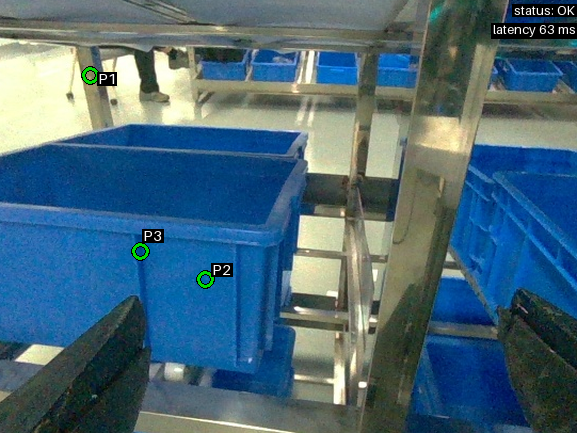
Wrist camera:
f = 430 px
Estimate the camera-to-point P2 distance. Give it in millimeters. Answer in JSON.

{"value_mm": 418}

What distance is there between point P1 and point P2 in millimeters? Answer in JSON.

{"value_mm": 811}

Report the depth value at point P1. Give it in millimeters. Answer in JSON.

{"value_mm": 1013}

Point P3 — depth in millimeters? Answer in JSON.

{"value_mm": 418}

